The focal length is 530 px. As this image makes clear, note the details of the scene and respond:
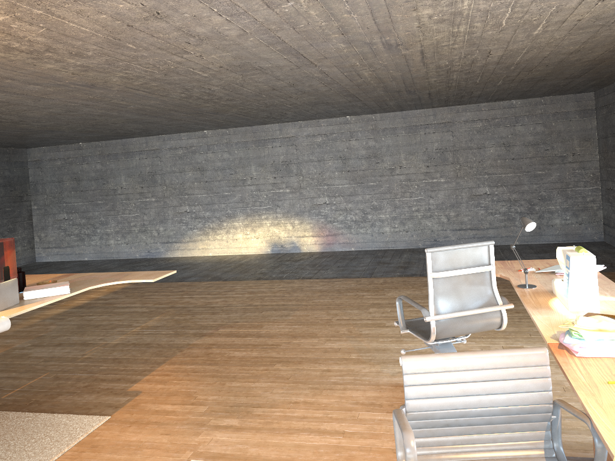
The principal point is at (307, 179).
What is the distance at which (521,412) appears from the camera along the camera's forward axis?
1736 millimetres

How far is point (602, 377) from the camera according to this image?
69.7 inches

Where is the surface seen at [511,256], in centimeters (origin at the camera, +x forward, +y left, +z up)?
(848, -326, -123)

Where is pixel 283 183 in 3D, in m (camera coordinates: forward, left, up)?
(10.61, 0.49, -0.10)

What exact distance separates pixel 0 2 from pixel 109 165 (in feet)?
30.1

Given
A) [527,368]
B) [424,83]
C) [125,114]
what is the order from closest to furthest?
[527,368], [424,83], [125,114]

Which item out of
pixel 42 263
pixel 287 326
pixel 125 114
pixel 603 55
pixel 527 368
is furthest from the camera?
pixel 42 263

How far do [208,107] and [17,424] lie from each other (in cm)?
481

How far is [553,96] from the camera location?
9339mm

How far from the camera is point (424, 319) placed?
296 centimetres

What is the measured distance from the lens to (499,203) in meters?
9.61

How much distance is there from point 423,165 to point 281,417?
7.26 m

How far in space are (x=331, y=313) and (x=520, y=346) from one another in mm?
2005

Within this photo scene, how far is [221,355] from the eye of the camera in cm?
449

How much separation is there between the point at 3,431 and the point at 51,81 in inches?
118

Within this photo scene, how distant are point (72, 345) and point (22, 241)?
7.79m

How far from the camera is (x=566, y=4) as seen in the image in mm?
3649

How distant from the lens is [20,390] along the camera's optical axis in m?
4.04

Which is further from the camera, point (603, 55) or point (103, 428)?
point (603, 55)

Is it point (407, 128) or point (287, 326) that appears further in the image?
point (407, 128)

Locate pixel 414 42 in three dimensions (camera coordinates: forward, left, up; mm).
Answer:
(4463, -902, 1146)

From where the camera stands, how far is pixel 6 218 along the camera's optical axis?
1139 centimetres

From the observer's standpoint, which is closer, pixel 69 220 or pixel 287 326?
pixel 287 326
